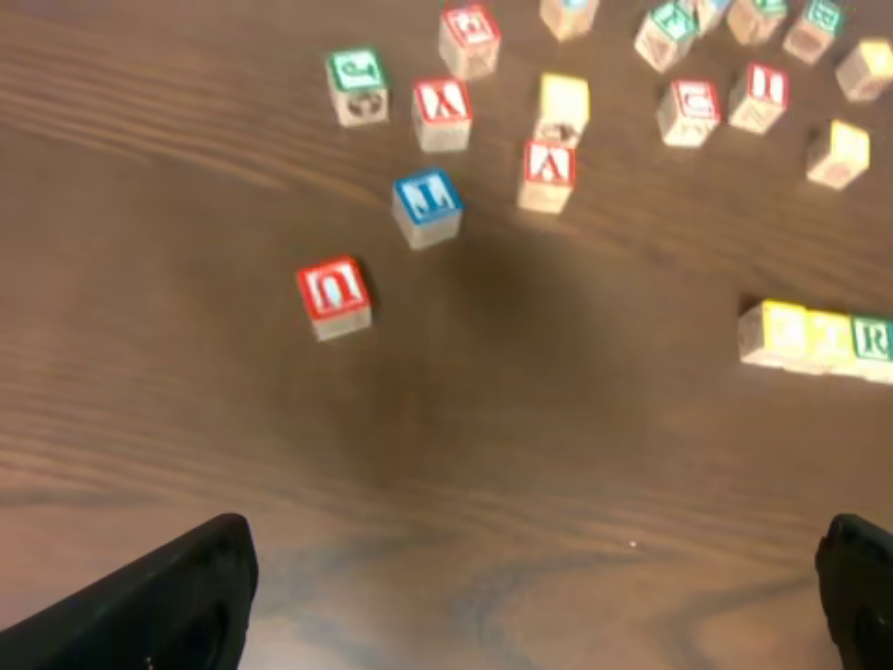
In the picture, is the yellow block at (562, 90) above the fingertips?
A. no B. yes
B
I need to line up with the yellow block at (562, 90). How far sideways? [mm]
right: 19 mm
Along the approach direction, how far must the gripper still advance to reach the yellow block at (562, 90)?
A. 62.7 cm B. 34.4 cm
B
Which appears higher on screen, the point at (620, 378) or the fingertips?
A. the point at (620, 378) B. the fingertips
A
